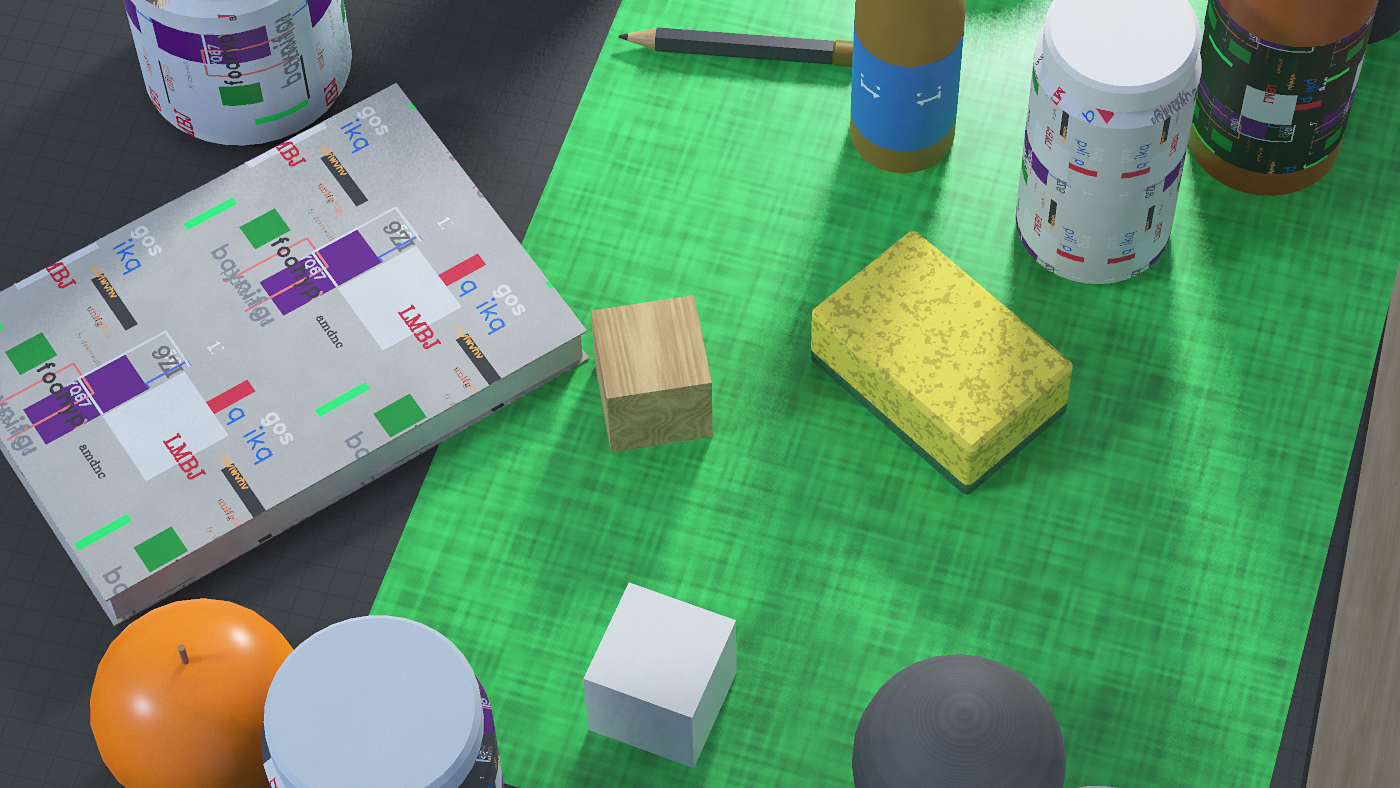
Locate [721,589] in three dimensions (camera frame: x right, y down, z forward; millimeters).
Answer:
(8, 72, 1238)

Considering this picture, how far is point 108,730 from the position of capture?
115.2cm

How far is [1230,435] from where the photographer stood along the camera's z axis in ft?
4.164

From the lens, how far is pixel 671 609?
3.895ft

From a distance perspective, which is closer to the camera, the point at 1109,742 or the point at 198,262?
the point at 1109,742

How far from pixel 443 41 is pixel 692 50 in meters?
0.103

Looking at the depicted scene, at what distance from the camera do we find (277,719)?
1067 mm

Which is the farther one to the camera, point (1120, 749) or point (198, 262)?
point (198, 262)

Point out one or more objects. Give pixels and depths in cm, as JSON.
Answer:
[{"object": "pencil", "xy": [745, 45], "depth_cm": 135.7}, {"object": "cube", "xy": [661, 674], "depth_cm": 117.4}]

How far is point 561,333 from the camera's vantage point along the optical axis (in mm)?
1273

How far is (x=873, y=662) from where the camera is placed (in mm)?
1221

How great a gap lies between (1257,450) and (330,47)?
39.5cm

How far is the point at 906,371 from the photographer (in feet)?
4.087

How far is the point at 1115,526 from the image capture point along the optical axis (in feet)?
4.099

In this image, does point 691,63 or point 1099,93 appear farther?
point 691,63

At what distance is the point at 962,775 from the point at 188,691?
26.5 cm

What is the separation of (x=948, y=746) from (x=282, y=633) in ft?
0.860

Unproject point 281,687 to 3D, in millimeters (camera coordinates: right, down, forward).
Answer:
(-134, 94, 1073)
